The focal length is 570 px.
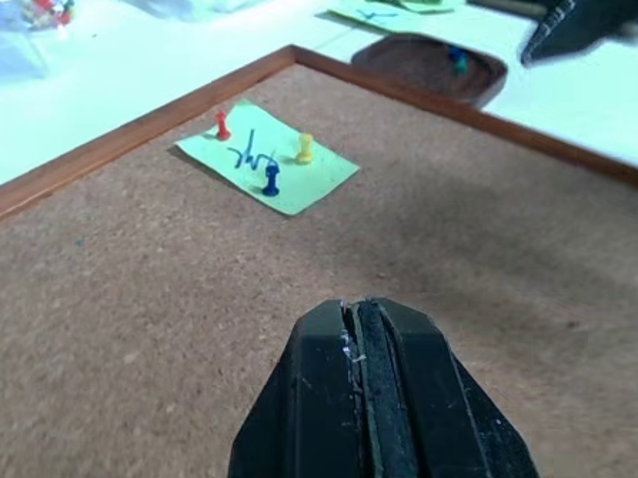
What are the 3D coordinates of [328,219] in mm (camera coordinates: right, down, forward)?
(4, -8, 245)

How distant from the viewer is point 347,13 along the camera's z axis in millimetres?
473

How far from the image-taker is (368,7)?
49.1cm

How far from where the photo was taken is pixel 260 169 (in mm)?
270

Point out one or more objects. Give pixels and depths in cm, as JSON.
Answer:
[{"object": "tray", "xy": [430, 67], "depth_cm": 38.3}]

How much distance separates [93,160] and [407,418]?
236 mm

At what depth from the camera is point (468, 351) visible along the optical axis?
0.195 m

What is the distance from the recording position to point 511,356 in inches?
7.66

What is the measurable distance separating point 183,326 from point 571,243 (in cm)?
16.8

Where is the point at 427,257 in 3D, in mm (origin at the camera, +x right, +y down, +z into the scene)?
(44, 8, 231)

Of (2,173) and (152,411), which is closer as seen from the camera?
(152,411)

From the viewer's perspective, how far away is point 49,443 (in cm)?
15.5

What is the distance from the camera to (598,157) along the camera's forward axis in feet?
0.986

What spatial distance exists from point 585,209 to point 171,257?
0.191 meters

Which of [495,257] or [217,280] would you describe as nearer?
[217,280]

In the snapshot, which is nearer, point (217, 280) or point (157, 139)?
point (217, 280)

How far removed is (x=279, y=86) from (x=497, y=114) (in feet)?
0.442

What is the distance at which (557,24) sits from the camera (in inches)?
7.76
